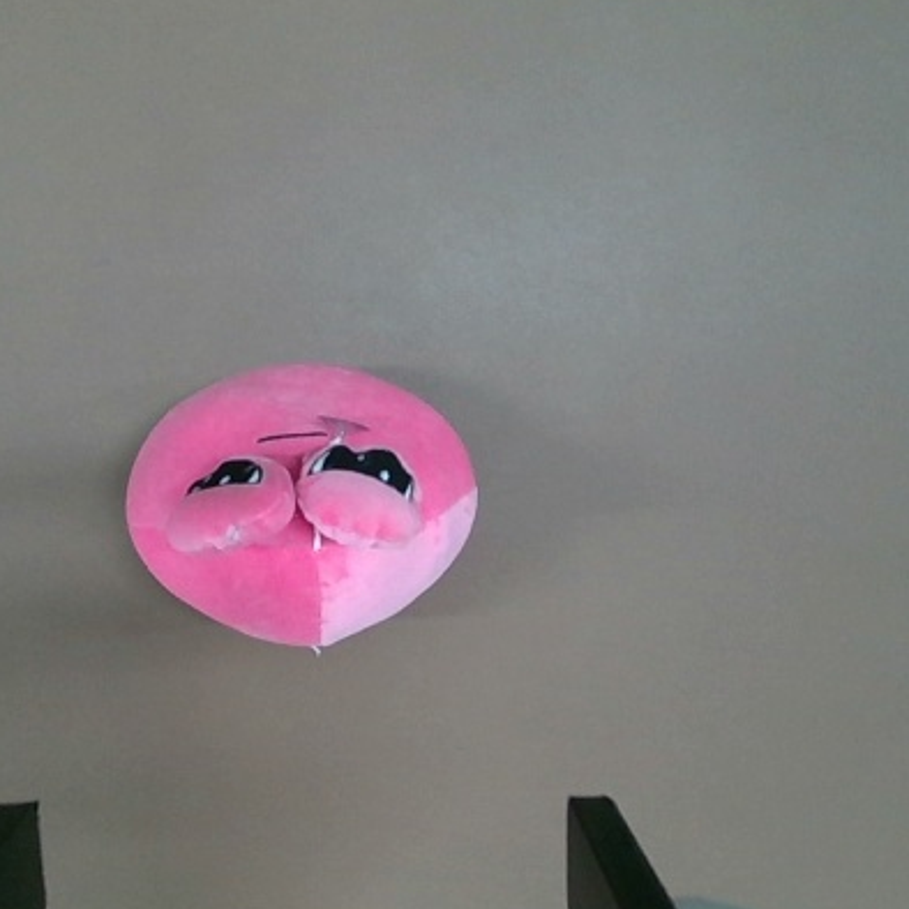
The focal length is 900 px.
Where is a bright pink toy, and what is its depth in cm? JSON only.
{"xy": [301, 497], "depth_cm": 39.4}
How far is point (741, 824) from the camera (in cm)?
60.4
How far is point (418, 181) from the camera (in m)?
0.536
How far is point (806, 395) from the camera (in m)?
0.558
